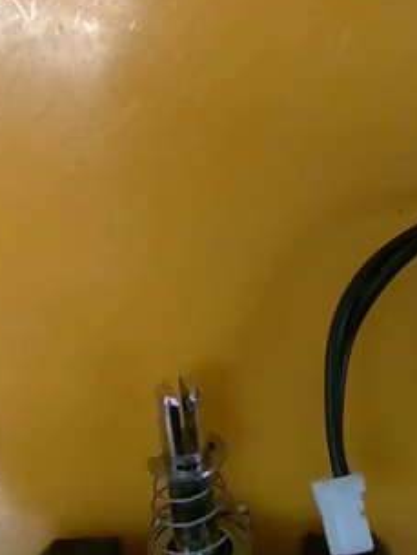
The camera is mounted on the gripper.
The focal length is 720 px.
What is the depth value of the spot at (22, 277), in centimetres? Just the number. 9.1
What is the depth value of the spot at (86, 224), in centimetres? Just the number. 8.9
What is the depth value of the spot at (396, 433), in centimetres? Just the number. 9.7
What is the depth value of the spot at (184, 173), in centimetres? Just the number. 8.7
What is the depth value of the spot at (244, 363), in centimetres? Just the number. 9.4
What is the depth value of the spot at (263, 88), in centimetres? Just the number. 8.3
